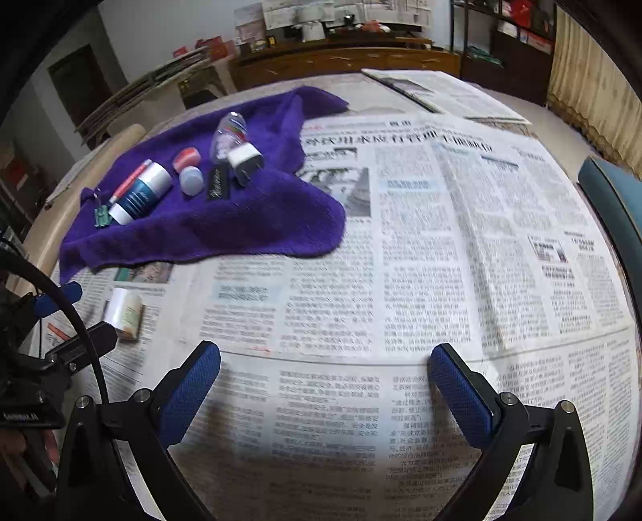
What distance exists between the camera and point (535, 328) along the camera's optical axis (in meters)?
0.105

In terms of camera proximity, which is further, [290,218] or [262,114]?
[262,114]

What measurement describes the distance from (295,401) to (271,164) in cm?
14.8

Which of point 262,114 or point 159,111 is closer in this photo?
point 262,114

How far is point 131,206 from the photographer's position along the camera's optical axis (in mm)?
184

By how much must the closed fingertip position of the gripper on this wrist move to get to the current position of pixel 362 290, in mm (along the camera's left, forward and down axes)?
(-20, 11, -27)

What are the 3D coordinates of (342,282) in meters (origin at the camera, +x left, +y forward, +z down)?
(-0.010, 0.144, 0.005)

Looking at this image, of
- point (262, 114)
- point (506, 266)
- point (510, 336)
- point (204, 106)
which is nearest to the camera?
point (510, 336)

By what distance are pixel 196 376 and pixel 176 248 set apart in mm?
119

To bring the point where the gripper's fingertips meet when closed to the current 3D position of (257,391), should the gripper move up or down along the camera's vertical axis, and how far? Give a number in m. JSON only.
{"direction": "down", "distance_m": 0.026}

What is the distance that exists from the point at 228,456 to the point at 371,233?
162 mm

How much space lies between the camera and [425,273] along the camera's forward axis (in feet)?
0.456

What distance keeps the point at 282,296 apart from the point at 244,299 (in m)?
0.024

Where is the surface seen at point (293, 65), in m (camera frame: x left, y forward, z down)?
(0.255, 1.410, -1.631)

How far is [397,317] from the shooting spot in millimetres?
129

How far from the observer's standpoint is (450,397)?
8.3 centimetres

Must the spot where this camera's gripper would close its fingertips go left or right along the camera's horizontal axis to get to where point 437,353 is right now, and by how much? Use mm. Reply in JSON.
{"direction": "right", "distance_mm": 50}

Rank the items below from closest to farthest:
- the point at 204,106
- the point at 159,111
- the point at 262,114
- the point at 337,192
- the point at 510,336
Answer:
the point at 510,336
the point at 337,192
the point at 262,114
the point at 204,106
the point at 159,111

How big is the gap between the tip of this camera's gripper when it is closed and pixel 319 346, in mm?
6

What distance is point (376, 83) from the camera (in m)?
0.331

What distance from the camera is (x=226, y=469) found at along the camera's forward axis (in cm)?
9.5

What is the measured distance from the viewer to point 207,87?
1.442 meters

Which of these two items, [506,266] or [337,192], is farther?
[337,192]

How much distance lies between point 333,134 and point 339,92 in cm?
16.3

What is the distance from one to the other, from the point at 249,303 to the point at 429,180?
165 millimetres

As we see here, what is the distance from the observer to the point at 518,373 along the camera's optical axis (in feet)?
0.313

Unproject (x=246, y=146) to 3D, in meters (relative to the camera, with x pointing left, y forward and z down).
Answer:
(0.070, 0.190, -0.112)
